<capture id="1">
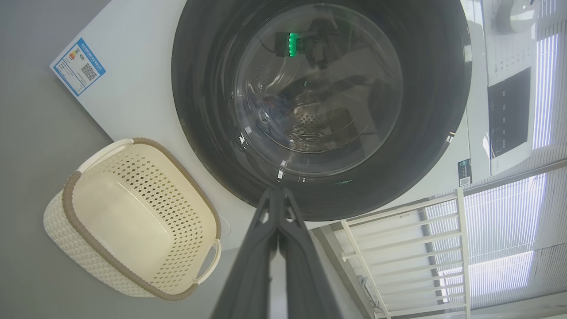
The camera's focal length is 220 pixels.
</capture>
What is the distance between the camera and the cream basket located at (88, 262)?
Maybe 12.0 inches.

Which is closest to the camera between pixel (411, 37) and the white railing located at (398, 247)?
That's pixel (411, 37).

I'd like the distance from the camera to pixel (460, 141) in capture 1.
I'd say 15.2 inches.

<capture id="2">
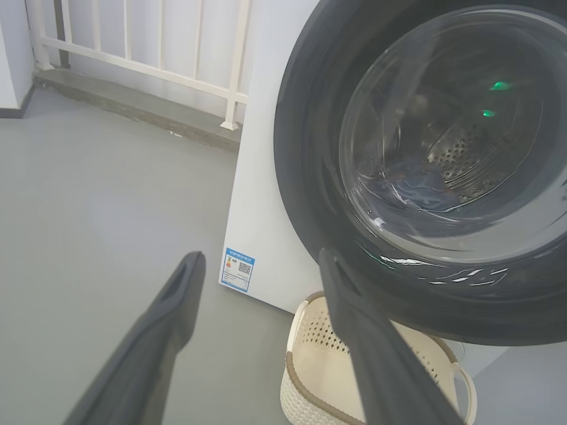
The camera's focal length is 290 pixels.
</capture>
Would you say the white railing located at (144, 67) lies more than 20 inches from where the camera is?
yes

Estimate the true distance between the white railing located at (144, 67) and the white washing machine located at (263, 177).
Around 40.1 inches.

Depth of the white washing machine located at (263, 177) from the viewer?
Roughly 19.4 inches from the viewpoint.

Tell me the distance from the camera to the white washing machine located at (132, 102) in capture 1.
Close to 16.6 inches.

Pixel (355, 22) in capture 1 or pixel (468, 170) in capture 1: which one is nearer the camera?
Pixel (355, 22) in capture 1, by the look of it.

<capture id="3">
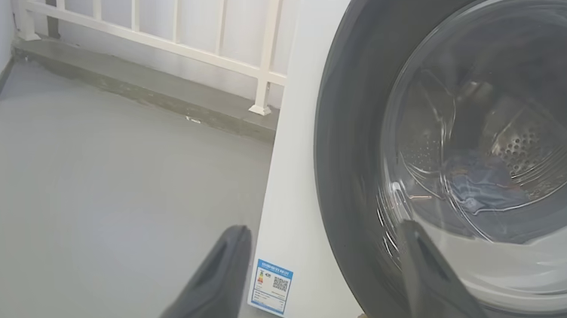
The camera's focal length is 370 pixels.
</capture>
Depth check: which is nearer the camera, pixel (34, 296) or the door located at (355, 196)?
Going with the door located at (355, 196).

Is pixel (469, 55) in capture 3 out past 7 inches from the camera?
yes

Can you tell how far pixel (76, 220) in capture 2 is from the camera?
Roughly 28.8 inches.

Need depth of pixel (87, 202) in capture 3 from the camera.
I'd say 36.0 inches.

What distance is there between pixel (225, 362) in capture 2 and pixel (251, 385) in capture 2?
About 2.4 inches, straight-line.

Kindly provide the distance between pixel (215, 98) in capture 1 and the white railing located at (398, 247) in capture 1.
Just about 68.2 inches.

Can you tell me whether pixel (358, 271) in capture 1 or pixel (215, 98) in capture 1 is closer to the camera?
That's pixel (215, 98) in capture 1.

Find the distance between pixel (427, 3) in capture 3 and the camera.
Estimated at 15.3 inches.

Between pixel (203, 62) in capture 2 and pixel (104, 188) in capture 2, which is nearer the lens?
Looks like pixel (104, 188) in capture 2.

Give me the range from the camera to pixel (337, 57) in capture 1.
About 14.3 inches from the camera.

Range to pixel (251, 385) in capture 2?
19.9 inches, roughly.

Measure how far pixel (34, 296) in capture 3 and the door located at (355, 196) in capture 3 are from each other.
22.7 inches

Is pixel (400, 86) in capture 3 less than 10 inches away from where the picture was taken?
no

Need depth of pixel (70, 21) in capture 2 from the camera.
Estimated at 45.0 inches.

